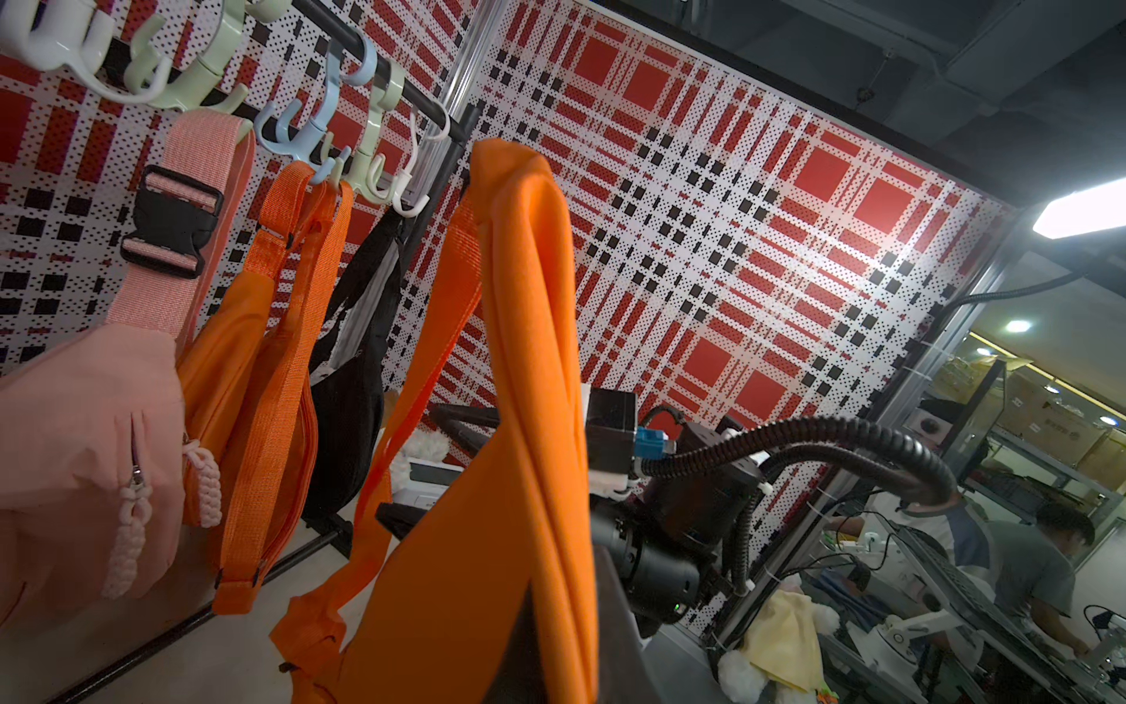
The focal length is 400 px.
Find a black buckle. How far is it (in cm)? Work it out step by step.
Pixel: (170, 226)
Opposite edges: (157, 270), (187, 176)
Size in pixels = √((187 − 157)² + (270 − 176)²) = 99 px
Real size ≈ 6.7 cm
Distance = focal length × real size / size in pixels = 400 × 6.7 / 99 = 27.1 cm
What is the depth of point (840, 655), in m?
1.052
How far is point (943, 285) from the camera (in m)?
0.676
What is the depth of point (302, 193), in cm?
37.1
